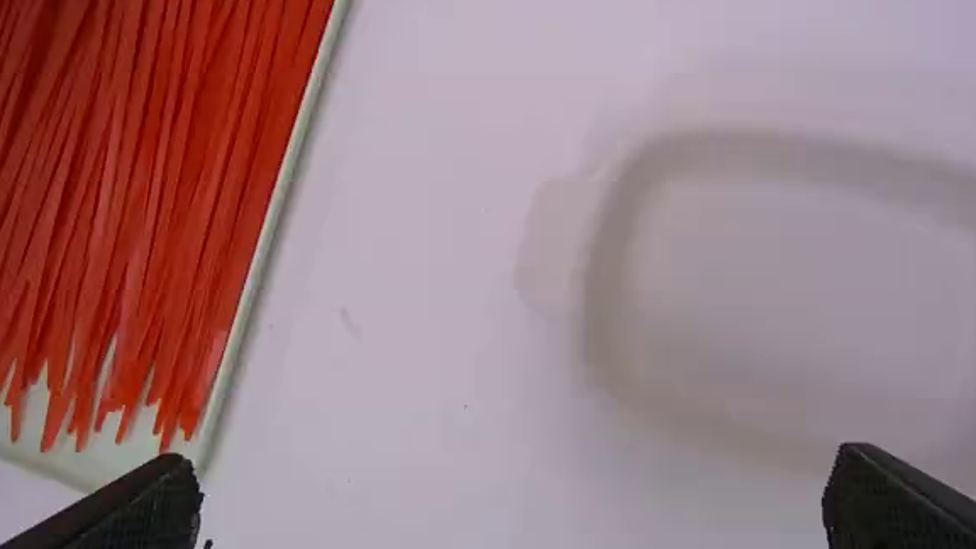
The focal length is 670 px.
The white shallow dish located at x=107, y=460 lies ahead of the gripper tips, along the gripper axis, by 0.19 m.
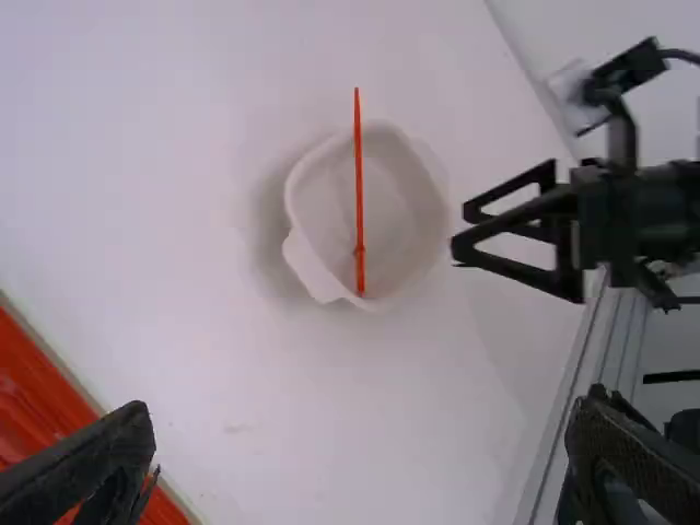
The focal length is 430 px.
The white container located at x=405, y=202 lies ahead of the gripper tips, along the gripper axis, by 0.37 m.
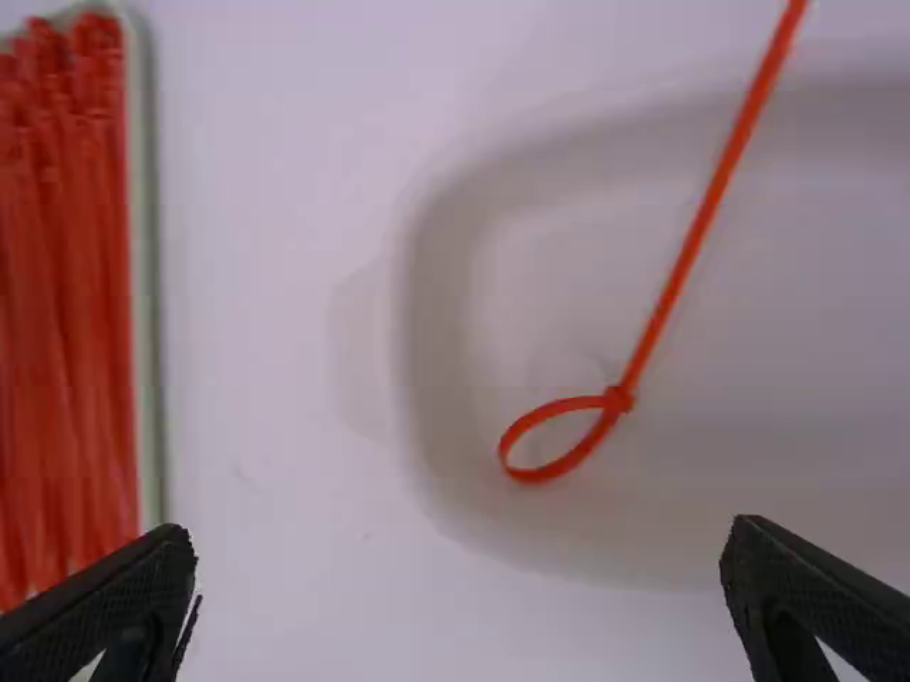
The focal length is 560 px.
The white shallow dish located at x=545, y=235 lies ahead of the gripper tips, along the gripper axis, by 0.14 m.
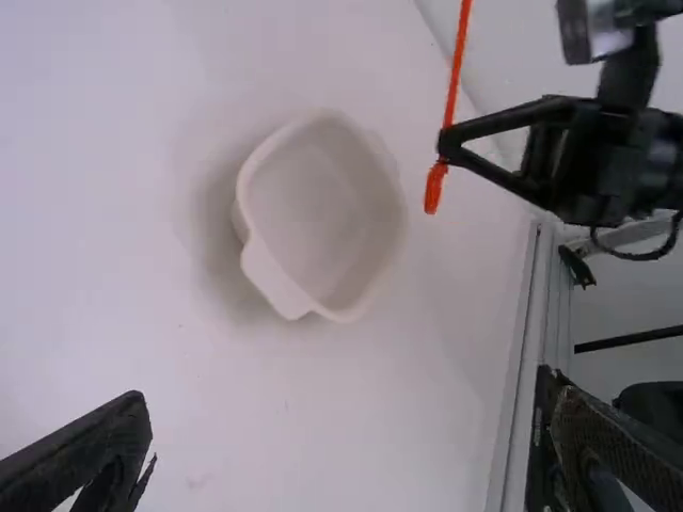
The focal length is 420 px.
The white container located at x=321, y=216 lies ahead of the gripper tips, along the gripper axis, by 0.29 m.
